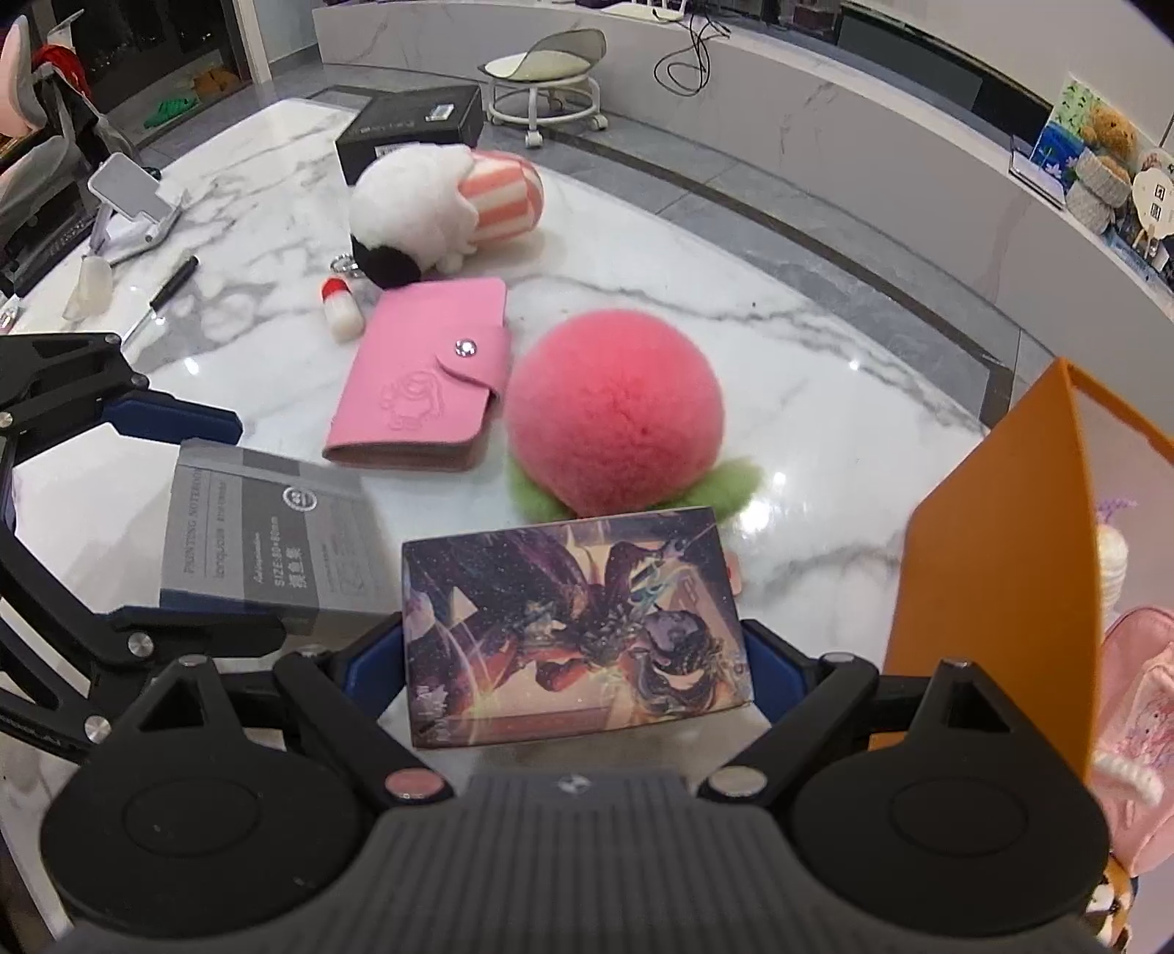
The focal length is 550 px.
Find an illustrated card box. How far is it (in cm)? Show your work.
Pixel: (580, 632)
Edges: (404, 649), (736, 607)
Size in the image = sqrt((736 - 404)^2 + (649 - 607)^2) = 335 px
Actual size ≈ 7.5 cm
Distance = focal length * actual size / size in the image = 550 * 7.5 / 335 = 12.3 cm
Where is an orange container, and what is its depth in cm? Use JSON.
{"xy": [1006, 529], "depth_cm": 14.2}
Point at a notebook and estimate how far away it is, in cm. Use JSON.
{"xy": [272, 544], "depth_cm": 16.1}
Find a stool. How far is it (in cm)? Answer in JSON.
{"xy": [544, 74], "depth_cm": 102.6}
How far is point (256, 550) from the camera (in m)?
0.154
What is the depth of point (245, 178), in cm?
39.9
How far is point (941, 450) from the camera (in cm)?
25.3
